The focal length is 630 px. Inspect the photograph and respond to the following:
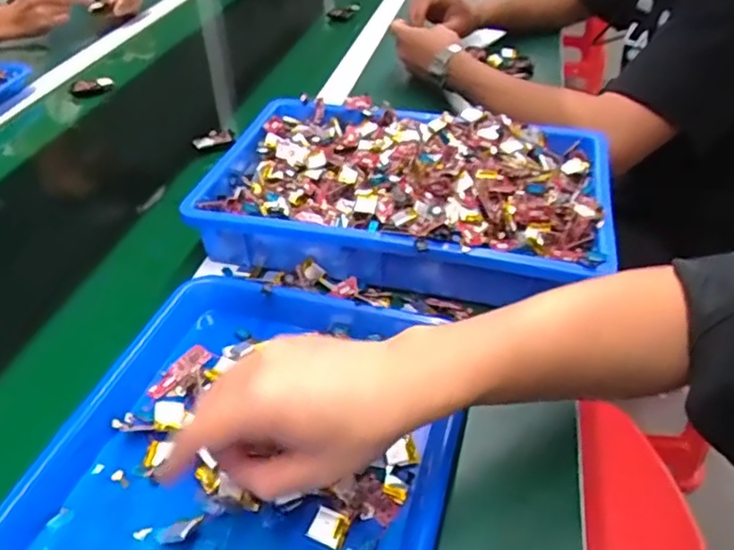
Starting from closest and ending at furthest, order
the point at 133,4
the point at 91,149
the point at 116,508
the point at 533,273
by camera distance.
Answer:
the point at 116,508, the point at 533,273, the point at 133,4, the point at 91,149

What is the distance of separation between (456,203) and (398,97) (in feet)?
1.524

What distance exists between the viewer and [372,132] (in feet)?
2.200

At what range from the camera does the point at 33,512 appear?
39.4 cm

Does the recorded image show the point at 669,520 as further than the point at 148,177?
No

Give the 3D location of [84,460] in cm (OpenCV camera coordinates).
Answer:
(-18.9, 12.4, 42.3)

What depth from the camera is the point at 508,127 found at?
64.1cm

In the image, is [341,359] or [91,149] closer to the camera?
[341,359]

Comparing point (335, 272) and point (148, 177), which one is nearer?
point (335, 272)

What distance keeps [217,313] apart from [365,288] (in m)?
0.128

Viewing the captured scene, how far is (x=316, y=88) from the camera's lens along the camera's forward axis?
1287mm

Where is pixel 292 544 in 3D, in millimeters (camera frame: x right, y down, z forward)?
(-45, 160, 378)

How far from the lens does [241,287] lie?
1.728 feet

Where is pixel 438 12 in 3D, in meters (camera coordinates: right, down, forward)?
(0.103, -0.380, 0.916)

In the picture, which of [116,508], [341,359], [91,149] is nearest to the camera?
[341,359]

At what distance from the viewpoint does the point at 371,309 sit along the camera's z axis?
0.506 metres

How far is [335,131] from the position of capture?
67.5 cm

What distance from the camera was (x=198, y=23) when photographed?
4.343 feet

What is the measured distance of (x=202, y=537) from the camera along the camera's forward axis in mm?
378

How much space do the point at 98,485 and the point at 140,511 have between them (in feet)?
0.125

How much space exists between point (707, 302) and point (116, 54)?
1118 mm

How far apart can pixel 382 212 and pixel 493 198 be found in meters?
0.096

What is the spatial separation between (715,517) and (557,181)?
53.0cm
